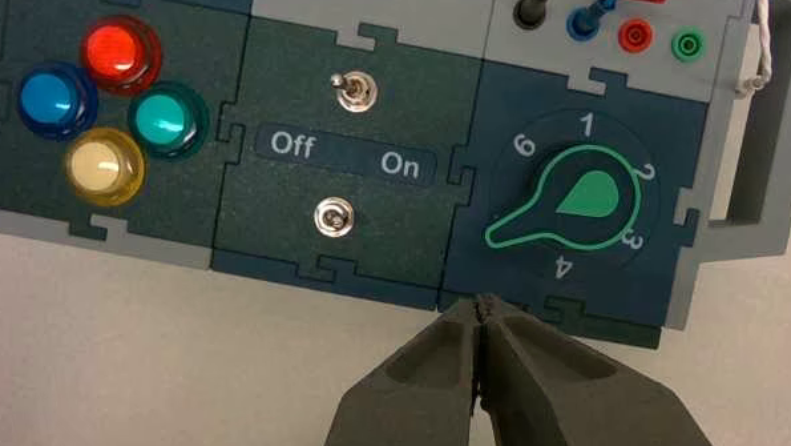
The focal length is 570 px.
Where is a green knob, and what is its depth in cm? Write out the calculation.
Position in the image: (563, 204)
Opposite edges: (561, 244), (563, 152)
Apparent size = sqrt((563 - 561)^2 + (244 - 152)^2) = 92 px
Real size ≈ 3.7 cm
Depth = focal length * real size / apparent size = 570 * 3.7 / 92 = 22.9 cm
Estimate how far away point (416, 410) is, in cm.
7.9
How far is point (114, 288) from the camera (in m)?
0.33
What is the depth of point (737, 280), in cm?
33.5
